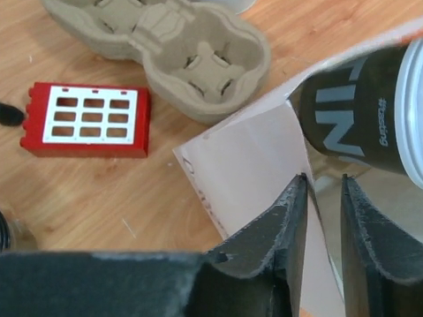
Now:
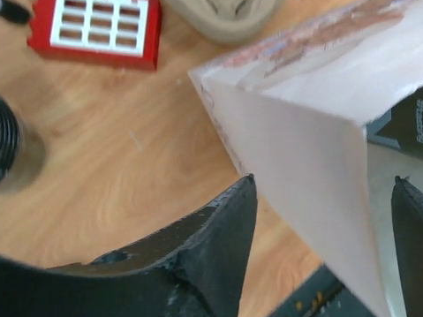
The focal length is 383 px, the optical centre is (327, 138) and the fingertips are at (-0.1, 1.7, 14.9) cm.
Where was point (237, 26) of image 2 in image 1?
[222, 106]
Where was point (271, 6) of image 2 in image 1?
[255, 86]
